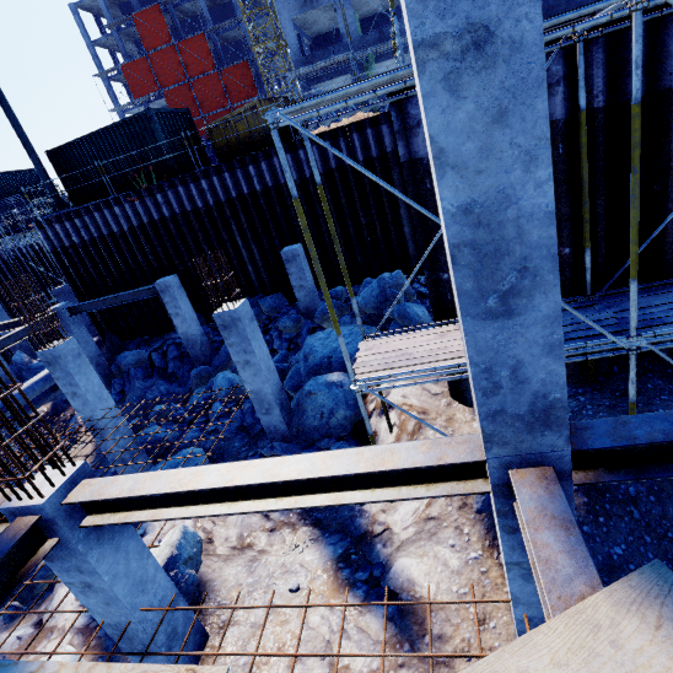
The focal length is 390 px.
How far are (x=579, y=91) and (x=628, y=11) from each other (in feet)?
5.37

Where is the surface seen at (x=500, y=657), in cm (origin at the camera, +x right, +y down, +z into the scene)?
(84, 164, 204)

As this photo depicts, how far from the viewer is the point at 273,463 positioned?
155 inches

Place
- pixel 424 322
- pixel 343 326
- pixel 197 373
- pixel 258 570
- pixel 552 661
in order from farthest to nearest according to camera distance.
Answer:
1. pixel 197 373
2. pixel 343 326
3. pixel 424 322
4. pixel 258 570
5. pixel 552 661

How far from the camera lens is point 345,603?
4.39 m

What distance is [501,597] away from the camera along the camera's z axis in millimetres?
5394

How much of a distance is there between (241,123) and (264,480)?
1524cm

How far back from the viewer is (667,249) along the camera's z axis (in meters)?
6.05

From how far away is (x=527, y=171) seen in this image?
2059mm

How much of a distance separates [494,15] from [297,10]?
30112mm

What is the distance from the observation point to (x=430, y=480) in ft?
11.8

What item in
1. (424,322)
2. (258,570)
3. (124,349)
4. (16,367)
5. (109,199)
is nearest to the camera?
(258,570)

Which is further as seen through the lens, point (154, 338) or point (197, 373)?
point (154, 338)

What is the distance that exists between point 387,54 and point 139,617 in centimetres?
2997

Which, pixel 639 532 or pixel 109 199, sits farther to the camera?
pixel 109 199

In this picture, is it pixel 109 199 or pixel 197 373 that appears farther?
pixel 109 199

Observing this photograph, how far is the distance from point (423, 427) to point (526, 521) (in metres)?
5.10

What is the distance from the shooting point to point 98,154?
1664 cm

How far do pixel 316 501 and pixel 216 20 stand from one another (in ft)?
208

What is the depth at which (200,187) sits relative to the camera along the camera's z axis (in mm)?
15160

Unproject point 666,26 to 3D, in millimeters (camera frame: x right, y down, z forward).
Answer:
(4394, -4131, 4868)

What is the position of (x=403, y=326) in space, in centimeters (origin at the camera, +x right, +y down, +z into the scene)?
(194, -32, 1120)

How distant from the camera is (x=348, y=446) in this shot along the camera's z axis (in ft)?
29.6
